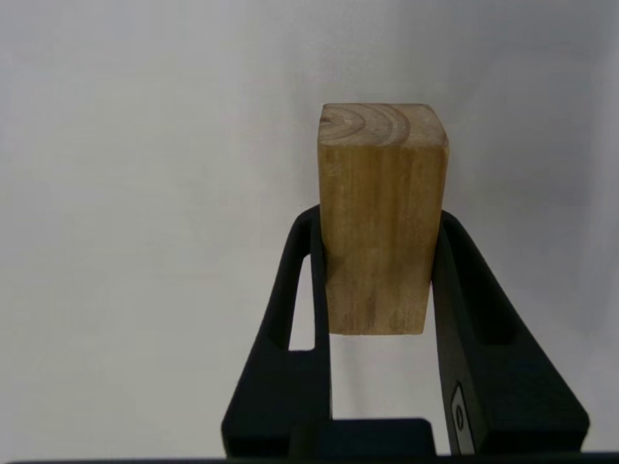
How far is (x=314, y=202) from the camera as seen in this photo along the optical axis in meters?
0.16

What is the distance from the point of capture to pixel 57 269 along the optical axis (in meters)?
0.20

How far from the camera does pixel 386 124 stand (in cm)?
10.2

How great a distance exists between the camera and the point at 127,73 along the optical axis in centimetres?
15.3

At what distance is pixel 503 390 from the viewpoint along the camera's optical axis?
66mm

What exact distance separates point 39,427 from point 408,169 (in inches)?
11.62

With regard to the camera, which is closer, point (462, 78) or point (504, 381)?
point (504, 381)

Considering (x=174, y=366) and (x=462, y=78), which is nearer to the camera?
(x=462, y=78)

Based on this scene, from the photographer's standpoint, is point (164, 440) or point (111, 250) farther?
point (164, 440)

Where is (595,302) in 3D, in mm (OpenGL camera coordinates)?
(114, -28, -154)

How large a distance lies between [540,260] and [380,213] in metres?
0.09

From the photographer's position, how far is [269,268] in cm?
17.9

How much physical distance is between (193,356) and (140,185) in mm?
91

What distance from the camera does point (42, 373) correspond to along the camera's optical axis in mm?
246

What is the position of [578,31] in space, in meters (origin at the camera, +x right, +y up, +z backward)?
(0.080, 0.060, -0.116)

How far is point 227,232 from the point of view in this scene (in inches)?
6.92

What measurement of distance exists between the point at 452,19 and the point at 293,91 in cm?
5.5
